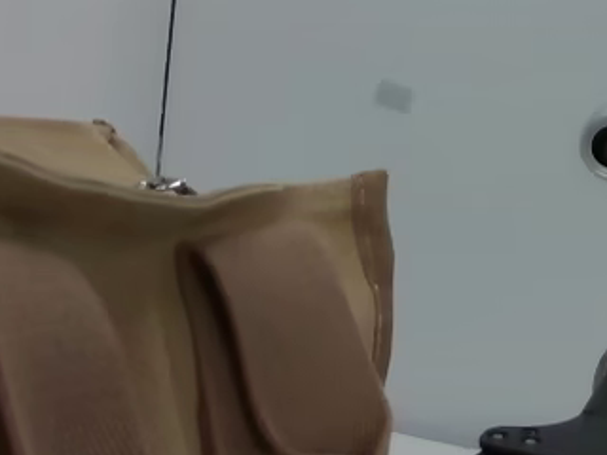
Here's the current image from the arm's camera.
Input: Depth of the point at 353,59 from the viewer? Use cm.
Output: The point at 353,59 sits about 95.2 cm away.
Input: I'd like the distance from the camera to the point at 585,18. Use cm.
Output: About 89.3 cm from the camera.
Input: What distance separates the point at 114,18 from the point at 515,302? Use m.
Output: Straight line: 0.393 m.
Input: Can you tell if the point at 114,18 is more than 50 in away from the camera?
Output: No
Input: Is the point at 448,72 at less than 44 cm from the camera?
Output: No
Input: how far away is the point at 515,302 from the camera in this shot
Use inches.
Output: It's about 36.9 in away.
